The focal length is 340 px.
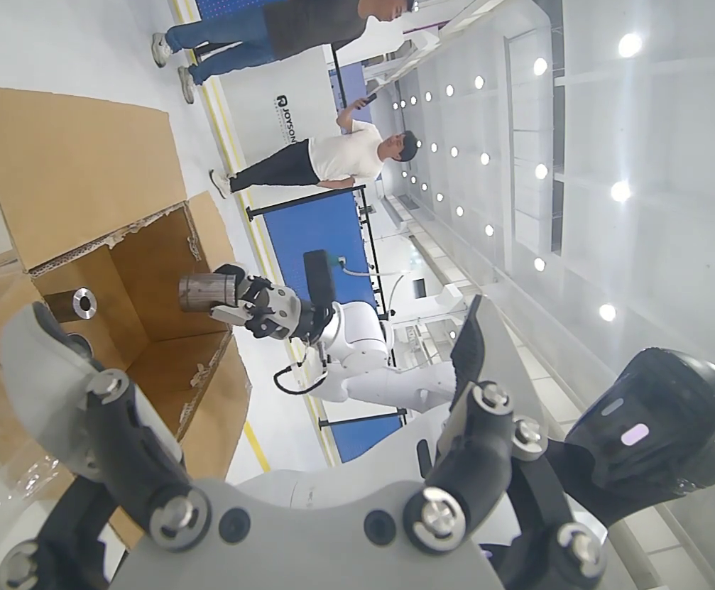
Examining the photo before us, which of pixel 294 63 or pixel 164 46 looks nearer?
pixel 164 46

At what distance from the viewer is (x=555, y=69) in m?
3.702

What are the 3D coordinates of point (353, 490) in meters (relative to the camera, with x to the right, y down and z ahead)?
(-0.007, 0.335, 0.590)

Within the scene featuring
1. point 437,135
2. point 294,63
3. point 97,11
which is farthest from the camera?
point 437,135

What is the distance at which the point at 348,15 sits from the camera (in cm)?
191.3

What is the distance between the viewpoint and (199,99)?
2.433 m

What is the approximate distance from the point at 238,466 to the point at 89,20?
102.21 inches

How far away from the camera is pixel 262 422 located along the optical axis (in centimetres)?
267.3

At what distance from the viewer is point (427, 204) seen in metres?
6.803

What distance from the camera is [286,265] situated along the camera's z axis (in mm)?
3414

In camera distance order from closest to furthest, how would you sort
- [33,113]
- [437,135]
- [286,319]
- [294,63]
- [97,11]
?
[33,113] < [286,319] < [97,11] < [294,63] < [437,135]

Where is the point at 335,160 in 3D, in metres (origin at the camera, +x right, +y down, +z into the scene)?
(-0.155, -0.954, 2.393)

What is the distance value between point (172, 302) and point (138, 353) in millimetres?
99

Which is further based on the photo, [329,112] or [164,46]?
[329,112]

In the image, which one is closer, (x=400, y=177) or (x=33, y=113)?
(x=33, y=113)

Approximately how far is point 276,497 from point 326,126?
2826mm

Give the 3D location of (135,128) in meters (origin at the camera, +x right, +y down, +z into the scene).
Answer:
(-0.243, -0.184, 0.334)

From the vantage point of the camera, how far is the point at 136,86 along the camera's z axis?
161.5 cm

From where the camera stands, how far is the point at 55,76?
1.077 m

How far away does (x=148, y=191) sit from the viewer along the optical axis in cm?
35.4

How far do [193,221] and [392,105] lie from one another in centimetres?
704.3

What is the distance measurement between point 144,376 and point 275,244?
9.714ft

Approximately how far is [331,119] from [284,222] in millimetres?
1006
